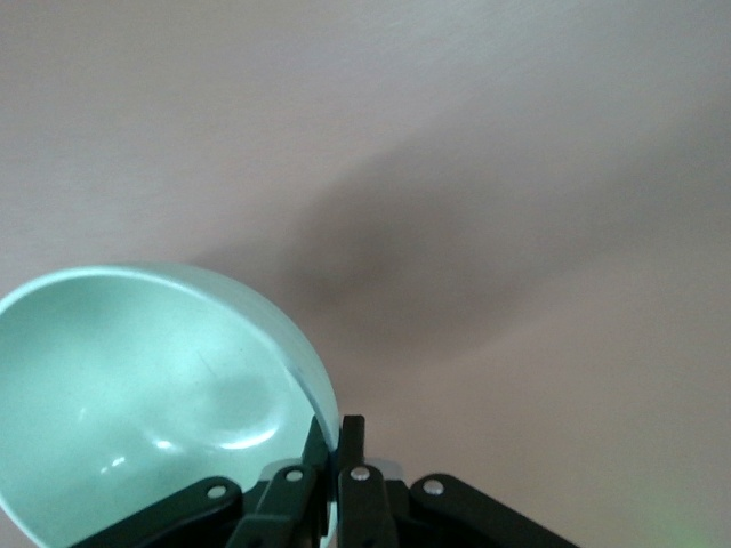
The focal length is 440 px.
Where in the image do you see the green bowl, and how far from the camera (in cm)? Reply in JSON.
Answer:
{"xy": [147, 399], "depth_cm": 19.6}

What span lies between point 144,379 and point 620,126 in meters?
0.27

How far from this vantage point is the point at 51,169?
0.26 meters

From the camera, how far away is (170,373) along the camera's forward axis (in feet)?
0.65

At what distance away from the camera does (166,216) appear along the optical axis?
0.27 metres

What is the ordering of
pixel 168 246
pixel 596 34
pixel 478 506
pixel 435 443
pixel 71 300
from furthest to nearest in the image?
pixel 435 443 > pixel 168 246 > pixel 596 34 > pixel 71 300 > pixel 478 506

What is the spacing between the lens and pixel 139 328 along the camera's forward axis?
184mm

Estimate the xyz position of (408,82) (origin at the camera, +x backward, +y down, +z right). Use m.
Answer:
(-0.236, -0.104, 0.021)

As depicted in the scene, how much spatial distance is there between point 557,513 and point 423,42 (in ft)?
1.10

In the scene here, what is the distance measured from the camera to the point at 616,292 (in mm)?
270

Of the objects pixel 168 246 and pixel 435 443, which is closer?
pixel 168 246

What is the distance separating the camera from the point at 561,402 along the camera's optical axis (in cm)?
29.8

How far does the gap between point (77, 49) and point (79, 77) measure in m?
0.01

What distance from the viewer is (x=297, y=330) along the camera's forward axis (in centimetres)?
17.3

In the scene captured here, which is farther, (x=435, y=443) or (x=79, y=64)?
(x=435, y=443)

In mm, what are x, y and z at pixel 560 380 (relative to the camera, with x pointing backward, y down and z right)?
(-292, 70, 128)

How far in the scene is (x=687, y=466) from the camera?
0.31 meters

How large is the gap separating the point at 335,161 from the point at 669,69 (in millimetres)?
182
